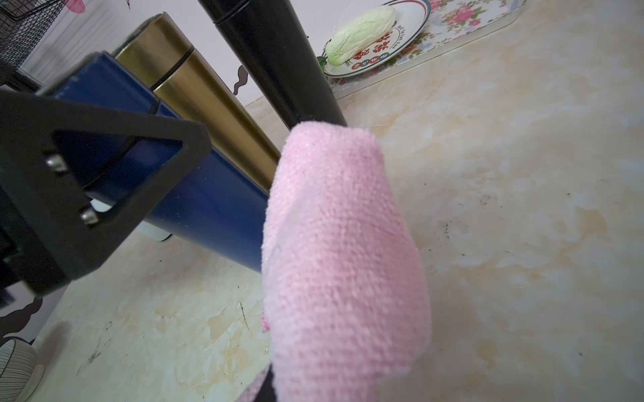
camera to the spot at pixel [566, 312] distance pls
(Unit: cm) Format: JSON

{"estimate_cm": 14.6}

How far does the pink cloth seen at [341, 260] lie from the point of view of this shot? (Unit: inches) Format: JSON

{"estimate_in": 2.3}

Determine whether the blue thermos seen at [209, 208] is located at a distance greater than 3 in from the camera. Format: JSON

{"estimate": true}

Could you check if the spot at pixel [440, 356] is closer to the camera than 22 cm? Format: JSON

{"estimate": true}

